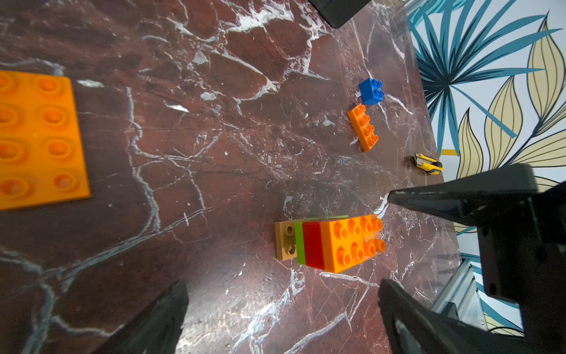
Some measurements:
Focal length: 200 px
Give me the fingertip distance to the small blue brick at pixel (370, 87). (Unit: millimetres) 326
